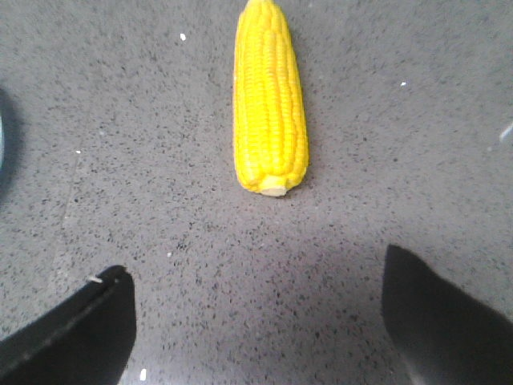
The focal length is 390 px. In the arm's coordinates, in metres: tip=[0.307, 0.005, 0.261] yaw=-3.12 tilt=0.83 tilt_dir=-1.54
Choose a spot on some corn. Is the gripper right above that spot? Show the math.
Corn: at (269, 126)
Going straight down, the gripper lands at: (265, 341)
Gap right in the image ≈ 0.006 m
Gap up in the image ≈ 0.126 m
Image right, in the arm's axes = (cos(yaw), sin(yaw)) = (cos(-3.12), sin(-3.12)) = (-1.000, -0.022)
Image up, in the arm's axes = (-sin(yaw), cos(yaw)) = (0.022, -1.000)
Move = gap right × image right + gap up × image up = 0.006 × (-1.000, -0.022) + 0.126 × (0.022, -1.000) = (-0.003, -0.126) m
New position = tip + move = (0.307, 0.005) + (-0.003, -0.126) = (0.304, -0.121) m
Distance to move = √((-0.003)² + (-0.126)²) = 0.126 m
Lined up (within 0.02 m)? 0.126 ≥ 0.02, so no
